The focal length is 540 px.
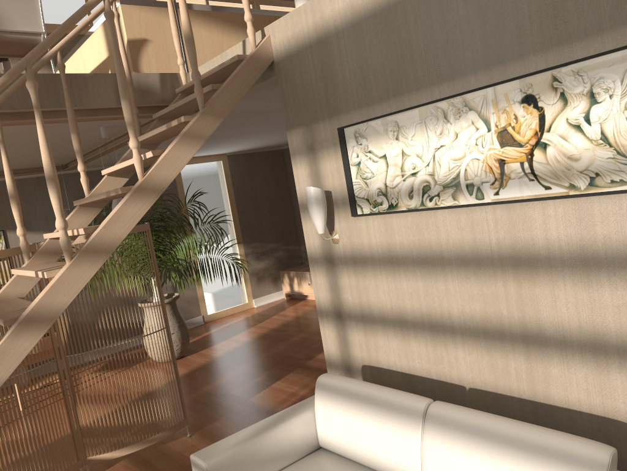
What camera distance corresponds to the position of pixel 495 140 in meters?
2.24

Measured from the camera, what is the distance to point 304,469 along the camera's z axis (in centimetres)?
258

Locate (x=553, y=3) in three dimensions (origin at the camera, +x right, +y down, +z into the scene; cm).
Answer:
(87, -84, 197)

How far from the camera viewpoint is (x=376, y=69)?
8.78 ft

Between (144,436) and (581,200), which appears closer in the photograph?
(581,200)

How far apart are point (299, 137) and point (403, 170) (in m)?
0.83

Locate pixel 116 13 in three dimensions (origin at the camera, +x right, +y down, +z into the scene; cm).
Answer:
(-132, -149, 364)

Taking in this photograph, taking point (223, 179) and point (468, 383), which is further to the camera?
point (223, 179)

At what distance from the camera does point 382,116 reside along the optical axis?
8.76ft

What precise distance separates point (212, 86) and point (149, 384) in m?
3.57

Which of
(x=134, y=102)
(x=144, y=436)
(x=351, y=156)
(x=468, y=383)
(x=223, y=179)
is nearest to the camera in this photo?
(x=468, y=383)

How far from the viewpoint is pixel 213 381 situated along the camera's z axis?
5297 millimetres

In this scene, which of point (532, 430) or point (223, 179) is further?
point (223, 179)

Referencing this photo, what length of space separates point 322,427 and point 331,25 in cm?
207

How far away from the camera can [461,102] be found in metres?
2.33

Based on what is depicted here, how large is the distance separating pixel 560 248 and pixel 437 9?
1136mm

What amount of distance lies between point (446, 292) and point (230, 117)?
2.78 metres

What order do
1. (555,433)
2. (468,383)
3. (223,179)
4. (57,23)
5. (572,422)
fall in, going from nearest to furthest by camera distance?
(555,433) → (572,422) → (468,383) → (57,23) → (223,179)

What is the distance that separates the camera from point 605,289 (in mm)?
2020

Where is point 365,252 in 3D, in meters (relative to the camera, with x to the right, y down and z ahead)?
(0.28, 0.10, 2.98)

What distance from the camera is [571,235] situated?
6.83 feet

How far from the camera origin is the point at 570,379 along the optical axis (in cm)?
219

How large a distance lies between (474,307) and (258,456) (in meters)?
1.23
